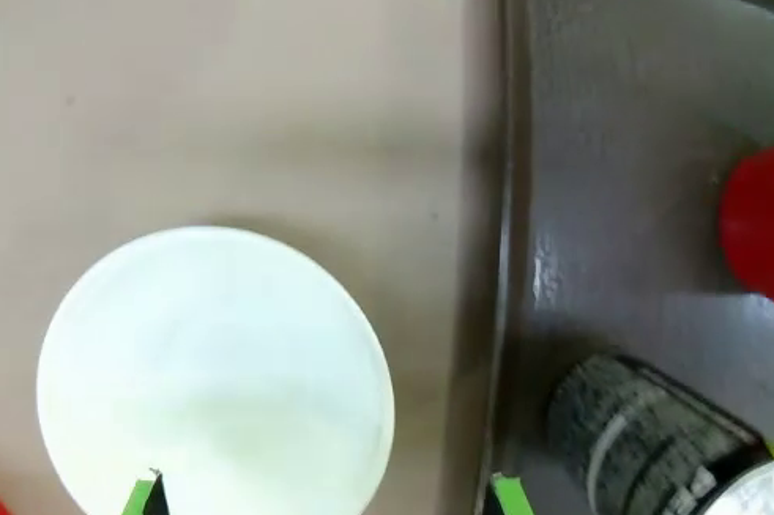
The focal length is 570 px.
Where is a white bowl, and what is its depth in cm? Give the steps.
Location: (208, 358)
Endpoints: (55, 314), (378, 483)
Span in pixels = sqrt((378 - 55)**2 + (483 - 314)**2) = 365 px
Physical span ~ 11.1 cm
Distance = focal length * physical span / span in pixels = 570 * 11.1 / 365 = 17.3 cm
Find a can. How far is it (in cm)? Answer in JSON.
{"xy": [710, 512], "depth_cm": 9.8}
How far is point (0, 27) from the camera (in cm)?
18.7
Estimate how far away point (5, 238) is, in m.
0.206
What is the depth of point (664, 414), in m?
0.138
